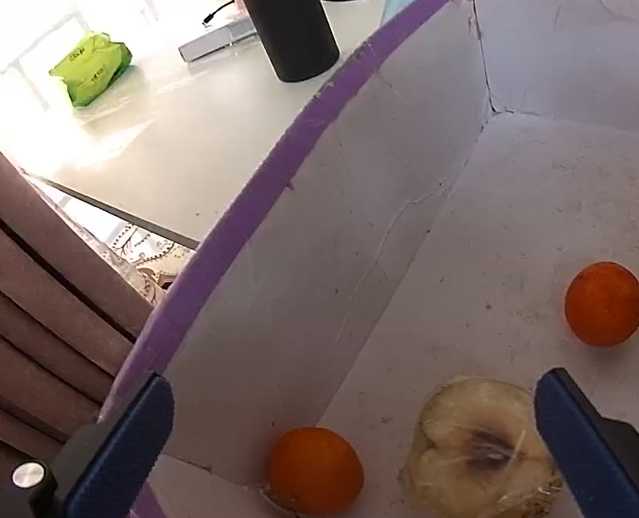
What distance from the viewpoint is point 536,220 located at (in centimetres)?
24.9

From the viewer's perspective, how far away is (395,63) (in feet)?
0.715

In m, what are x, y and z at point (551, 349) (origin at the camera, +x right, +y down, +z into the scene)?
(0.110, 0.044, 0.203)

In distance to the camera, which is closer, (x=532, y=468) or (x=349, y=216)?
(x=532, y=468)

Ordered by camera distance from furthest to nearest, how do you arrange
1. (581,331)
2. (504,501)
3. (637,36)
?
(637,36)
(581,331)
(504,501)

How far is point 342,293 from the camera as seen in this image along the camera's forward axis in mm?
226

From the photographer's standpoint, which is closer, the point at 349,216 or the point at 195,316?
the point at 195,316

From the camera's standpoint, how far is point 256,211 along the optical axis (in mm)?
171

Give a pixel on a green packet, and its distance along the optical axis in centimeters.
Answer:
[91,68], 64.6 centimeters

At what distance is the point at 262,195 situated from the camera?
6.80 inches

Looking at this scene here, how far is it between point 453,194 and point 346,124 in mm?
110

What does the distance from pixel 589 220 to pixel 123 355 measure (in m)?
0.634

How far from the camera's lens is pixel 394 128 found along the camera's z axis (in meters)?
0.231

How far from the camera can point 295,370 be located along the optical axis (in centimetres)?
20.8

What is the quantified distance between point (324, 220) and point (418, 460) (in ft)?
0.352

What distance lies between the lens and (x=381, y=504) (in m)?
0.191

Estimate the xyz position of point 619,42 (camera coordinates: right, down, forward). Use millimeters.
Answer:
(179, -131, 220)

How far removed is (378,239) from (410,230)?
3.0cm

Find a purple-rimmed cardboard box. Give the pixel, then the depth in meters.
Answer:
(282,174), 0.179 meters
